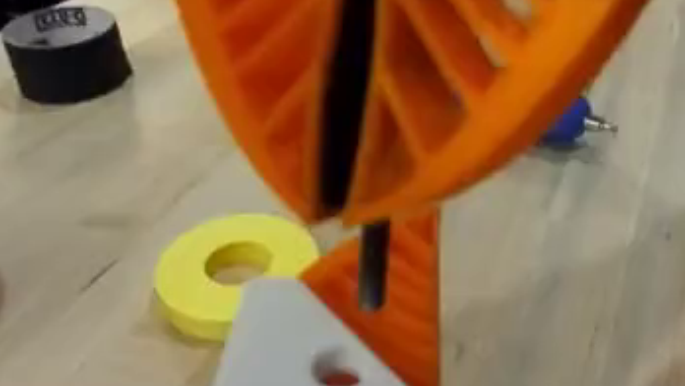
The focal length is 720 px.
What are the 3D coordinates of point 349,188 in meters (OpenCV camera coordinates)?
(0.002, -0.001, 0.140)

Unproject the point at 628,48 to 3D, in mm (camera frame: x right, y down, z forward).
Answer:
(272, -138, 654)

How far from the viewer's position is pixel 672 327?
37.2 cm

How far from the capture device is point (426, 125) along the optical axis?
12.0cm

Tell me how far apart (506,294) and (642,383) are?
0.290 feet

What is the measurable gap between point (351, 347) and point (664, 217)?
1.249ft

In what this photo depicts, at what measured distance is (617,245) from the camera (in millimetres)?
429

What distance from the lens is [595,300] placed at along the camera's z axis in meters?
0.393

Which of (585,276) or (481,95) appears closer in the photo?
(481,95)

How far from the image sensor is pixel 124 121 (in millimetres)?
579

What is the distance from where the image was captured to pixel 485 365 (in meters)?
0.361

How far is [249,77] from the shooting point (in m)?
0.135

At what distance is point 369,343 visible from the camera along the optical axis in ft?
0.464

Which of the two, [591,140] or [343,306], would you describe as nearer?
[343,306]

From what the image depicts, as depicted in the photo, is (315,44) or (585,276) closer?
(315,44)

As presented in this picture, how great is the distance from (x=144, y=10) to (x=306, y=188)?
67.5 centimetres

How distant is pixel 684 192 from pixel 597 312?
0.468ft

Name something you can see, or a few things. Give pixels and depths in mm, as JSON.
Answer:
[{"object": "small dark screw", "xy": [374, 262], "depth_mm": 123}]
